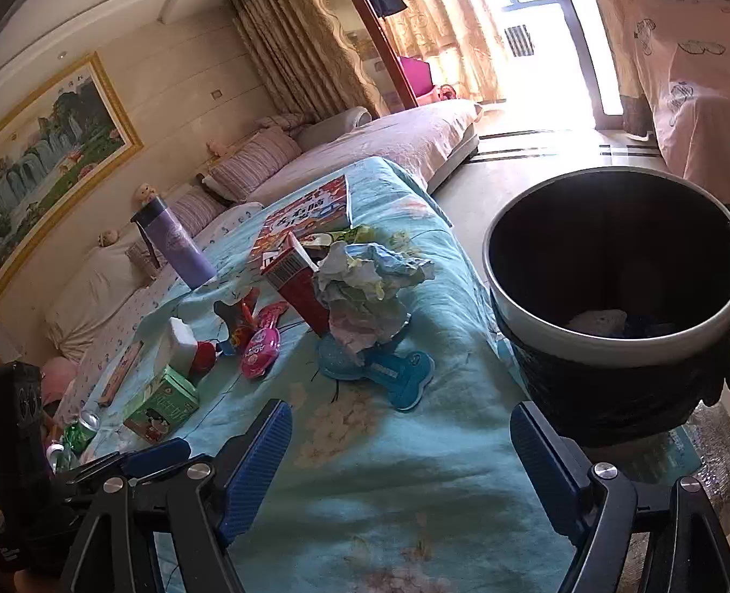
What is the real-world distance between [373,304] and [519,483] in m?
0.134

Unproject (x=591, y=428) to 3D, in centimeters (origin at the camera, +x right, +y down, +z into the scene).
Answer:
(13.8, 8.0, 15.7)

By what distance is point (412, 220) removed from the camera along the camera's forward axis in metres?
0.365

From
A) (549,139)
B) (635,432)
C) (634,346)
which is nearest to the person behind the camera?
(634,346)

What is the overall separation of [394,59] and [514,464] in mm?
2630

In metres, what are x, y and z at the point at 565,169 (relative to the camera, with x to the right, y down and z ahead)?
(0.951, -0.637, 1.308)

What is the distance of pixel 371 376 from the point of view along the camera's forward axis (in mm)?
211

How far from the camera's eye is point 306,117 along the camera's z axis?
258.4 centimetres

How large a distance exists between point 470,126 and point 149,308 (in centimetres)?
206.7

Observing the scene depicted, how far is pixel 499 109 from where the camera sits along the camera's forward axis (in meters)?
2.640

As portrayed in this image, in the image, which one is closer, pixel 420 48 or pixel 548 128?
pixel 548 128

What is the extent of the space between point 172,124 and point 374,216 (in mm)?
2638

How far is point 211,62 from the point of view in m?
2.159

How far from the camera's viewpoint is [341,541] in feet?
0.454

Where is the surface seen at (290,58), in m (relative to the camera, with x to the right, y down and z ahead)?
(-0.664, -1.967, 2.184)

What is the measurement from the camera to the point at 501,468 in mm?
122

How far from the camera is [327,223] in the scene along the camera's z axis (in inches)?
16.25

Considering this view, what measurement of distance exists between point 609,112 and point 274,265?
2234mm

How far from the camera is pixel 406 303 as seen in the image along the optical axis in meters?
0.249

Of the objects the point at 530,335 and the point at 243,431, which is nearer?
the point at 530,335

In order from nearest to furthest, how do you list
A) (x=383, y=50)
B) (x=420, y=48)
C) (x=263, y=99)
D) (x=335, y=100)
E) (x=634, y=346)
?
(x=634, y=346)
(x=383, y=50)
(x=335, y=100)
(x=263, y=99)
(x=420, y=48)

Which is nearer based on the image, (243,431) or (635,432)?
(635,432)

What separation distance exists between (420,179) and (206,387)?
4.184 feet
